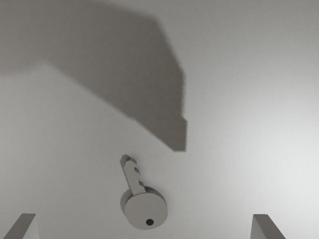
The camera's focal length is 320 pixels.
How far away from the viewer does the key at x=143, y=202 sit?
About 15.7 centimeters.
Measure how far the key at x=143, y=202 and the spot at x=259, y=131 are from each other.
roughly 6.5 centimeters
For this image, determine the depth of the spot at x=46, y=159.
About 15.2 centimeters from the camera.
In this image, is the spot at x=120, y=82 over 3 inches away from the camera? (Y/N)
Y
